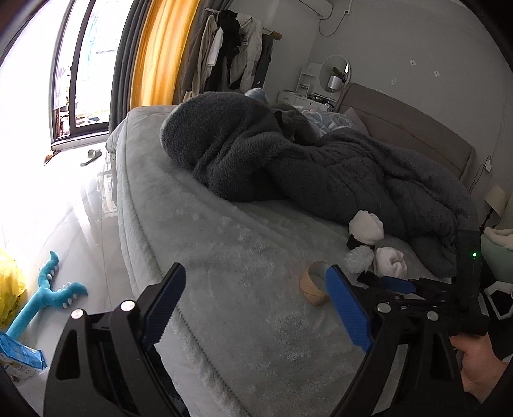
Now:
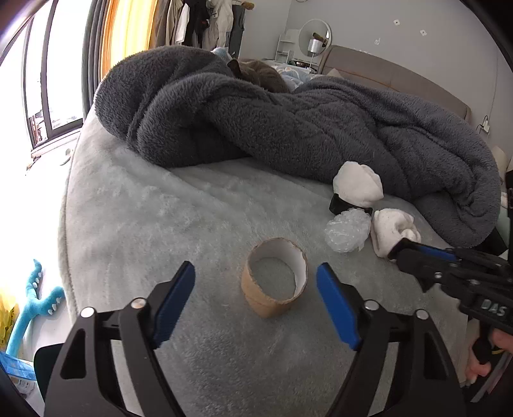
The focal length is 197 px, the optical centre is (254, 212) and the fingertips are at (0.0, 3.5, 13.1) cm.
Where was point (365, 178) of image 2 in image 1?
[372, 224]
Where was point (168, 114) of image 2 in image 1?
[244, 163]
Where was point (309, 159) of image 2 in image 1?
[335, 207]
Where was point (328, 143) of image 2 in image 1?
[349, 196]
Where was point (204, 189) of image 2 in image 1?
[265, 224]
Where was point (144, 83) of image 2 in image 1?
[217, 127]
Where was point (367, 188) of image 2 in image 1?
[372, 231]
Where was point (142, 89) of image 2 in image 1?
[214, 132]
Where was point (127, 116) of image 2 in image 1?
[197, 152]
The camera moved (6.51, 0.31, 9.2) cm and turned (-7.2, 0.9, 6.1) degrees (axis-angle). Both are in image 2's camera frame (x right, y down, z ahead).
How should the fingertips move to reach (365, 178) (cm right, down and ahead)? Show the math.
In image 1: (372, 224)
Lens distortion: too large to triangulate
Estimated depth ≈ 21.3 cm
Right of the camera ≈ 13.7 cm
Down from the camera ≈ -4.2 cm
Offset = (right, down, depth) − fingertips = (13.7, -4.2, 21.3) − (0.0, 3.5, 13.1) = (13.7, -7.7, 8.2) cm
Between the fingers? no
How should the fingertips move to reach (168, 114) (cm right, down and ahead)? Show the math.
In image 1: (244, 163)
Lens distortion: too large to triangulate
Estimated depth ≈ 18.2 cm
Right of the camera ≈ -9.5 cm
Down from the camera ≈ -10.8 cm
Offset = (right, down, depth) − fingertips = (-9.5, -10.8, 18.2) − (0.0, 3.5, 13.1) = (-9.5, -14.3, 5.1) cm
Between the fingers? no
